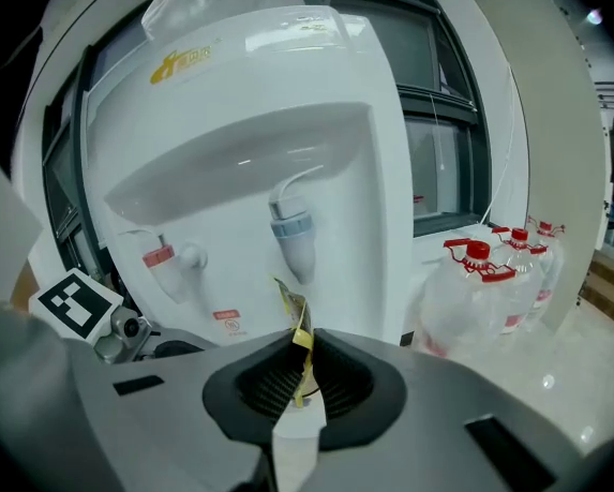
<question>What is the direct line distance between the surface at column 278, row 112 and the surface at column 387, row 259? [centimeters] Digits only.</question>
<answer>13.9</answer>
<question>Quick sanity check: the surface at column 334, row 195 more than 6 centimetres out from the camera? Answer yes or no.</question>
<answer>Yes</answer>
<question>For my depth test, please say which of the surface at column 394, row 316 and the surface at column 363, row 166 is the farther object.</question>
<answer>surface at column 394, row 316</answer>
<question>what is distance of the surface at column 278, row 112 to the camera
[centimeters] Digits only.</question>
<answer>8.8</answer>
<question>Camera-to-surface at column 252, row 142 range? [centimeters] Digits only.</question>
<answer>11.0</answer>
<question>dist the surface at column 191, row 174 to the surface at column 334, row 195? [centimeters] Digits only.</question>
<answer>13.0</answer>
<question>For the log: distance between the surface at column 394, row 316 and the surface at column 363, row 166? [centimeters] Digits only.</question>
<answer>15.3</answer>
